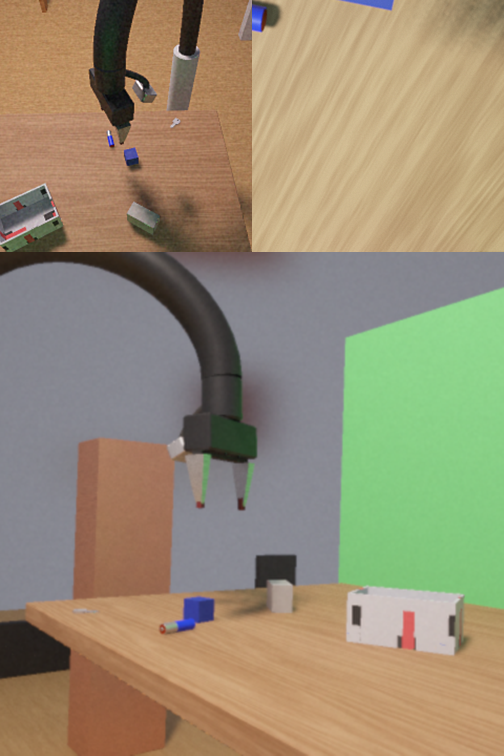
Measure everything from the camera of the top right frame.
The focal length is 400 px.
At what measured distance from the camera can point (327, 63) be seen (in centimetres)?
24.3

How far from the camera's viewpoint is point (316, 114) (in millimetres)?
259

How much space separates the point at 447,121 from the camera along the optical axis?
0.868 feet

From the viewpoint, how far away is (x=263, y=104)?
25.5 cm

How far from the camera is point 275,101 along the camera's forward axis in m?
0.254

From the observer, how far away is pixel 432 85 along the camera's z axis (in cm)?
25.2

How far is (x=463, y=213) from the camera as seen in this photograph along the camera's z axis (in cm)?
30.3

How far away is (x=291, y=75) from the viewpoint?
0.246 meters
